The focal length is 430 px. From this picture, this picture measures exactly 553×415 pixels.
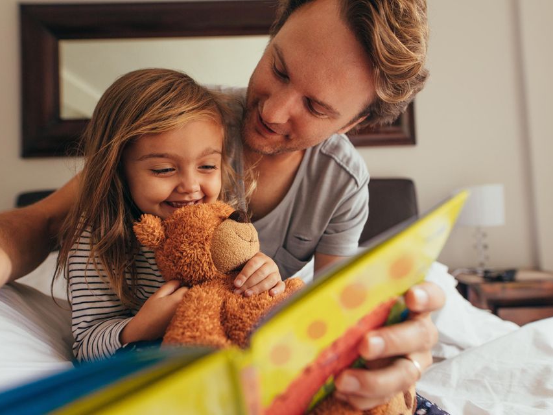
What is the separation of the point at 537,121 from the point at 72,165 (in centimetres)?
264

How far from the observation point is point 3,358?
635mm

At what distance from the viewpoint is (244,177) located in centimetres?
107

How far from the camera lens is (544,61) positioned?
262 centimetres

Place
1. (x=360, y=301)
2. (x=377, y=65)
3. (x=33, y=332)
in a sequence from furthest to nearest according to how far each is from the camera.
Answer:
(x=377, y=65)
(x=33, y=332)
(x=360, y=301)

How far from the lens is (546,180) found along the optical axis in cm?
265

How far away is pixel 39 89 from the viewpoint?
7.93 ft

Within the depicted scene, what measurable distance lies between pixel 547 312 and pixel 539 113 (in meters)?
1.25

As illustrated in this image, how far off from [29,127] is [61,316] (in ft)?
5.87

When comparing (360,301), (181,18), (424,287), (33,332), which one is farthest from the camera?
(181,18)

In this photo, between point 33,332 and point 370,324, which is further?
point 33,332

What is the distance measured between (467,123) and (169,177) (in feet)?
7.90

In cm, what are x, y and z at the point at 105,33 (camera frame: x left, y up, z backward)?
(98, 99, -245)

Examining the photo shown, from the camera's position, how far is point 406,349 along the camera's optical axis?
0.46 metres

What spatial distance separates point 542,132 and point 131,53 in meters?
2.52

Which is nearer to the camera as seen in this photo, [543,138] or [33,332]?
[33,332]

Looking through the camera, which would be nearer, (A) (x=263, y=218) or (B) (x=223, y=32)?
(A) (x=263, y=218)

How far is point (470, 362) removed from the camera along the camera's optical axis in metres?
1.04

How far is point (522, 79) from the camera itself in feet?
8.80

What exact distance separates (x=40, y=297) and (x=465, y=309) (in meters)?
1.38

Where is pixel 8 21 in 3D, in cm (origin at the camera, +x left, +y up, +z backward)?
(153, 107, -246)

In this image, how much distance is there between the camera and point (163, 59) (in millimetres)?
2468

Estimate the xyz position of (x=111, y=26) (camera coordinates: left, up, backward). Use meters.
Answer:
(0.94, 1.03, -2.44)
